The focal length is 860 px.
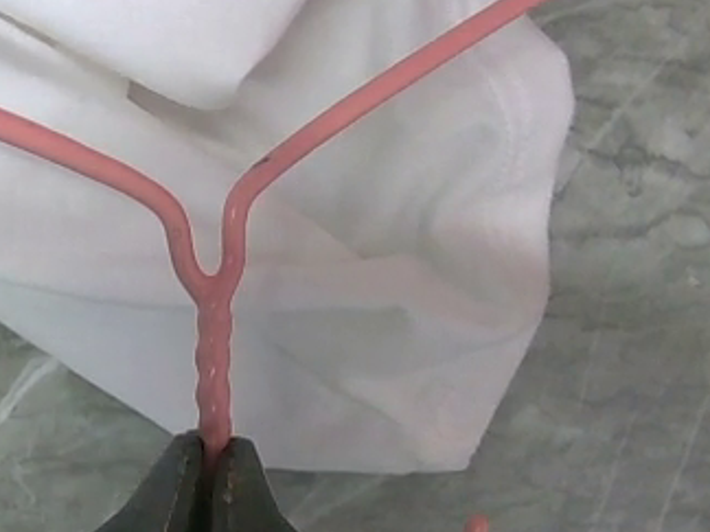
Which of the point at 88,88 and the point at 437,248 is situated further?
the point at 437,248

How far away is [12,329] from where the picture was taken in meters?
0.17

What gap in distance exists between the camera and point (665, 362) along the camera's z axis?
24.4cm

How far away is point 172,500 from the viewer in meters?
0.11

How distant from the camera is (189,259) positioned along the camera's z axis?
0.485 feet

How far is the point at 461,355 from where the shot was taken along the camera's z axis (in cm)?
19.9

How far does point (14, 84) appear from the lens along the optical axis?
0.476 feet

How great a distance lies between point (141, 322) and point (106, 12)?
6.3 centimetres

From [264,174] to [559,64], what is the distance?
0.07 m

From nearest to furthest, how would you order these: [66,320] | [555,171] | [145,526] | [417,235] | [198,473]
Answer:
[145,526] → [198,473] → [66,320] → [417,235] → [555,171]

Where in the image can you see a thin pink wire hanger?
[209,303]

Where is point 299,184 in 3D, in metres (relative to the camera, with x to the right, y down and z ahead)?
(-0.012, -0.017, 0.188)

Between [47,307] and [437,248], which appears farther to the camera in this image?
[437,248]

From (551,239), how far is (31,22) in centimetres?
13.3

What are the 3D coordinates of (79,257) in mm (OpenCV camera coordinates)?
(-50, -2, 153)

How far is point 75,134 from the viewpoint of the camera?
15.1cm

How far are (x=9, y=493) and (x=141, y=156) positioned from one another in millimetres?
85

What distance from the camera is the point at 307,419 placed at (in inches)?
7.66
